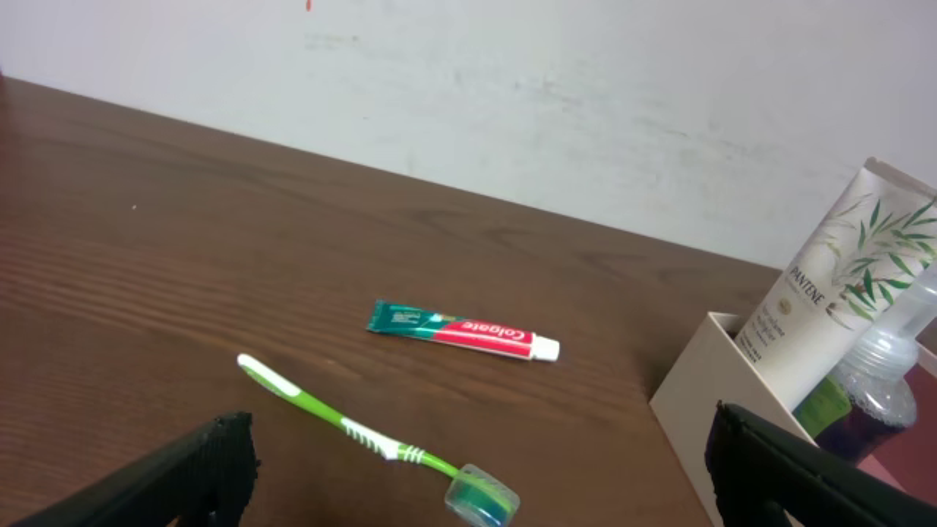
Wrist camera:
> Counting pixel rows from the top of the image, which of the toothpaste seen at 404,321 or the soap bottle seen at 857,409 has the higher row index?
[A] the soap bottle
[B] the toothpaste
A
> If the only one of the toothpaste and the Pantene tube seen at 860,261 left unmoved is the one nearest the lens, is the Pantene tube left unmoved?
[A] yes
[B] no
A
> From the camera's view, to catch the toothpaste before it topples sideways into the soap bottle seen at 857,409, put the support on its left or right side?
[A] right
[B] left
A
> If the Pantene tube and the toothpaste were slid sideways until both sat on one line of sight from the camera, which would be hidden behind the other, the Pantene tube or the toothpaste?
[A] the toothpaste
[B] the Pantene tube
A
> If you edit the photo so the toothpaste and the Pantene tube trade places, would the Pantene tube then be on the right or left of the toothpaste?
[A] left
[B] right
A
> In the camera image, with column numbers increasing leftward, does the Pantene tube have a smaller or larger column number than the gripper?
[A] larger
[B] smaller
B
